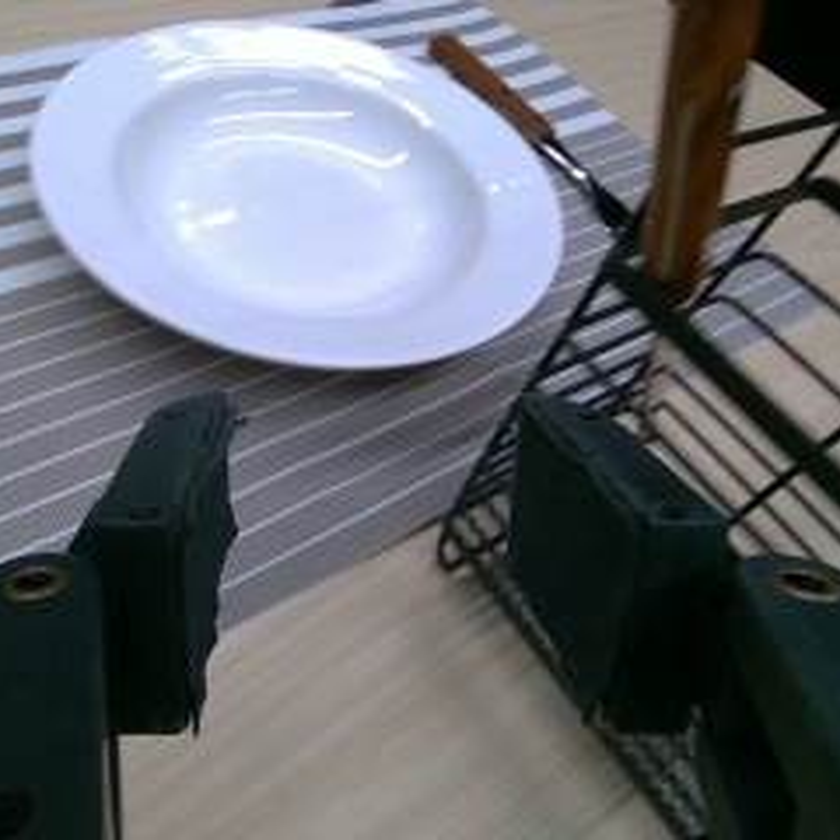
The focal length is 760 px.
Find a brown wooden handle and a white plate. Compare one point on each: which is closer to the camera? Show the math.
Brown wooden handle: pixel (701, 40), depth ~ 11.1 cm
White plate: pixel (292, 194), depth ~ 32.9 cm
Depths: 11.1 < 32.9
Closer to the camera: brown wooden handle
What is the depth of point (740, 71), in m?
0.12
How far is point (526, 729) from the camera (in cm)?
22.1
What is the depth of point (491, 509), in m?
0.26
